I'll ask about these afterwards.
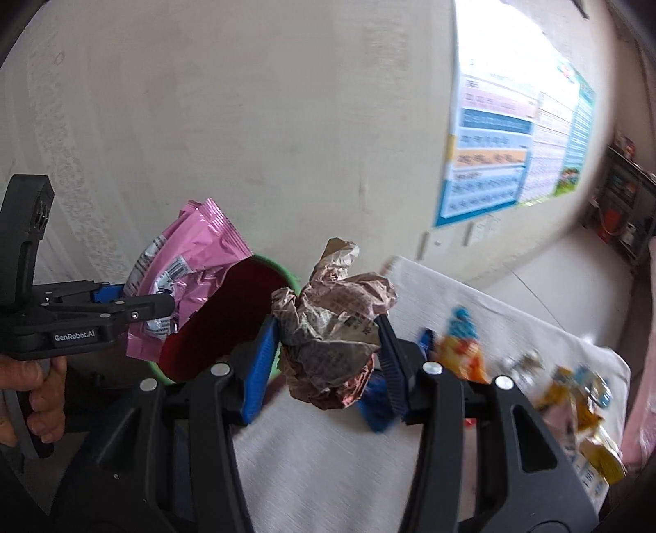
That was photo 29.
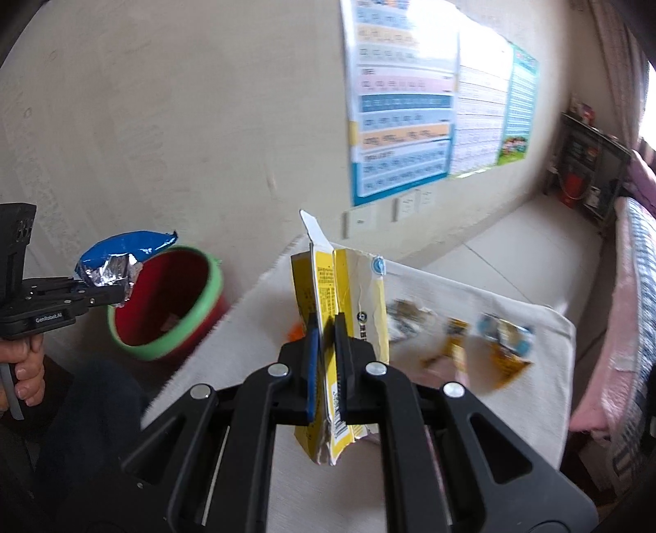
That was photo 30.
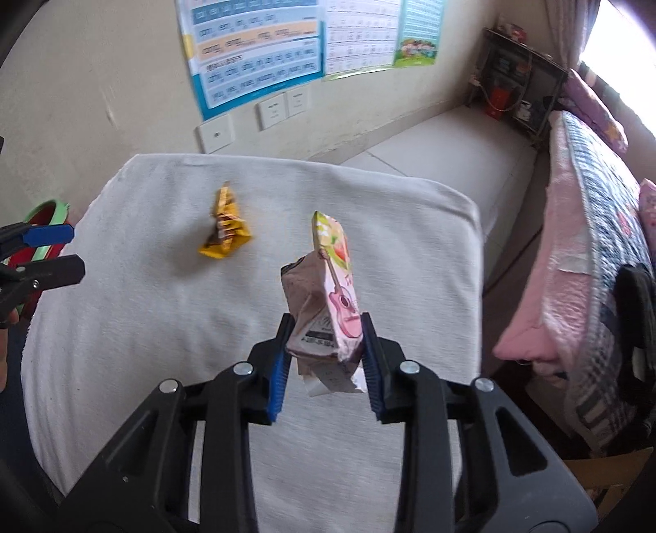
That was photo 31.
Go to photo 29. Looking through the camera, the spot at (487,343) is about 11 inches away.
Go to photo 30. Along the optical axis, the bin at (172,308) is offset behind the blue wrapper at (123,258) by 12 inches.
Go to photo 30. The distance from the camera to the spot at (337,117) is 19 inches.
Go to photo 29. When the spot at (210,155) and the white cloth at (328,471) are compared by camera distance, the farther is the spot at (210,155).
